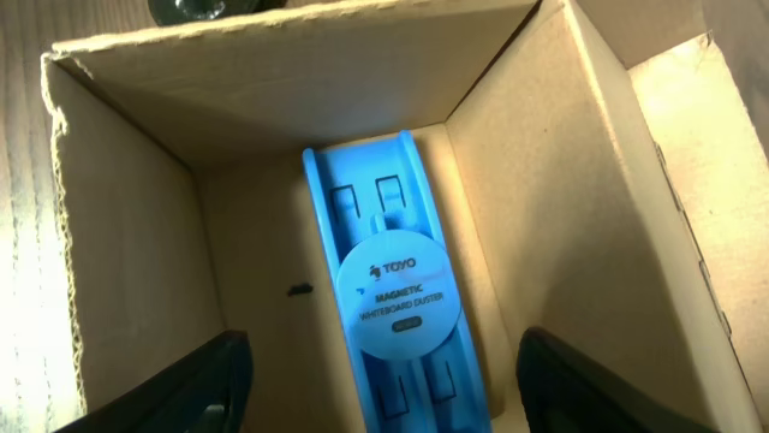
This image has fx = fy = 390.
Q1. Can you tell me whether the blue duster near (x=397, y=314) is more than 0.1 m from the gripper's fingertips in a straight line? Yes or no?
A1. no

Q2. how far and which way, in camera directions (left/right, up/down, forward/back), is the blue duster near (x=397, y=314) from the container near (x=133, y=181)? I need it in m. Positive means right and up and forward.
A2. +0.082, -0.051, +0.042

